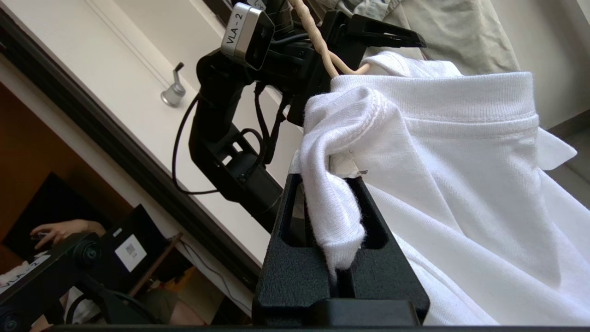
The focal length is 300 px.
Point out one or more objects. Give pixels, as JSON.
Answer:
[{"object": "garment", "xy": [461, 161]}, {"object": "hanger", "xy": [318, 42]}]

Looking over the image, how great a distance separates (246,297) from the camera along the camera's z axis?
169.5 cm

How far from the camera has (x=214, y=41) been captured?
1725mm
